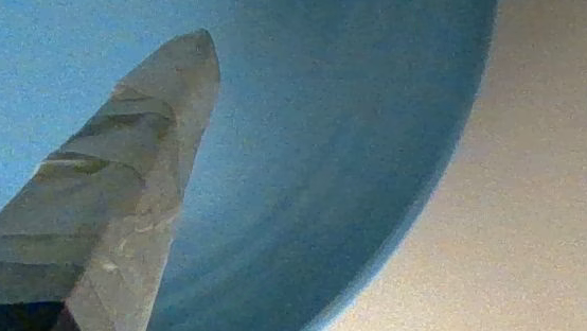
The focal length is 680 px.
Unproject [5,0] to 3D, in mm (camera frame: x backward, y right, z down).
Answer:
(-155, -61, -36)

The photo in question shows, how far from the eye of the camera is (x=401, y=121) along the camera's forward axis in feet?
0.45

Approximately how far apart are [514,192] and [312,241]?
4.8 centimetres

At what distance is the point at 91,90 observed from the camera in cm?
15.5

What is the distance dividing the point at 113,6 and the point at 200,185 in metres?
0.04

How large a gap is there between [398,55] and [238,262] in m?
0.05

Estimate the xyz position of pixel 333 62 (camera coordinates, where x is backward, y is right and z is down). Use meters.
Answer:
(-0.146, 0.009, -0.022)

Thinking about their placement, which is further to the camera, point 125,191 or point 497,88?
point 497,88

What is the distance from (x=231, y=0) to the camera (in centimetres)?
15.1

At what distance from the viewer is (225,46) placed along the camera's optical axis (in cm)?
15.2

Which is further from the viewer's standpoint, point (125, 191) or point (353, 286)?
point (353, 286)

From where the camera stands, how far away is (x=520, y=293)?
0.15 m

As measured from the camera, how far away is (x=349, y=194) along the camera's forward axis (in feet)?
0.46

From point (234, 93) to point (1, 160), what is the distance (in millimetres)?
51

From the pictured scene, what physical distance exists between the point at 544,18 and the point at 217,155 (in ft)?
0.26

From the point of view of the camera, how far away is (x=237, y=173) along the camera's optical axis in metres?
0.15

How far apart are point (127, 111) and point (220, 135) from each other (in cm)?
5.0

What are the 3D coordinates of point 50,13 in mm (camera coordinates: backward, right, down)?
(-155, -52, -33)

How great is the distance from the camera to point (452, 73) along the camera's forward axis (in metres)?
0.13

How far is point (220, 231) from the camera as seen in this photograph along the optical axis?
0.494 feet
